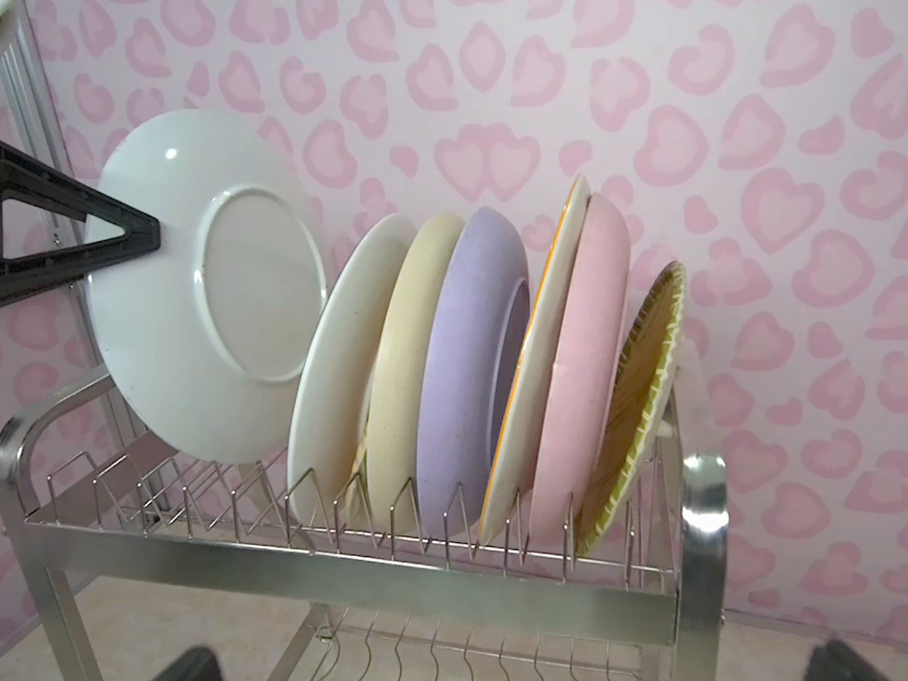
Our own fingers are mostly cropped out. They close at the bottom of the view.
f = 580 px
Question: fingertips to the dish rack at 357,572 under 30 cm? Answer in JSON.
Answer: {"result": true}

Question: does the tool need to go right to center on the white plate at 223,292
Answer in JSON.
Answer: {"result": false}

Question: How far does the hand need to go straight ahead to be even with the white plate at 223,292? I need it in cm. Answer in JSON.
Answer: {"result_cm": 23.5}

